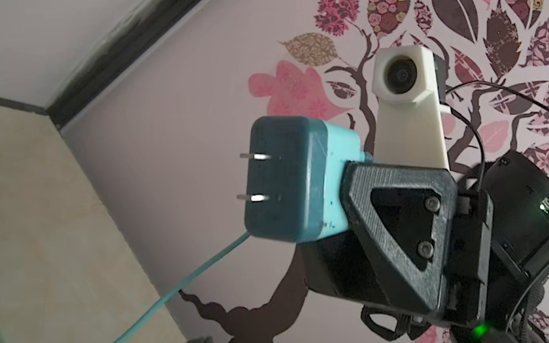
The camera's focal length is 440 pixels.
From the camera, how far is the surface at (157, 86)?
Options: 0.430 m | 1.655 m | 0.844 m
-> 0.844 m
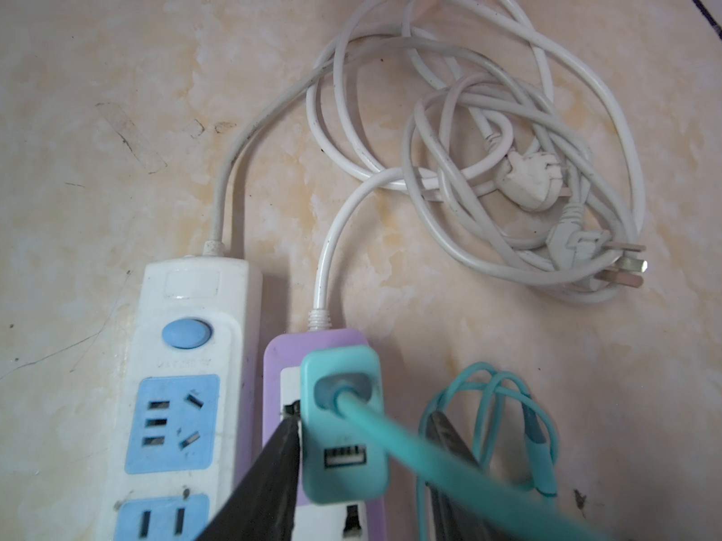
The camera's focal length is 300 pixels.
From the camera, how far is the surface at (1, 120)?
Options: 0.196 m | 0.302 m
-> 0.196 m
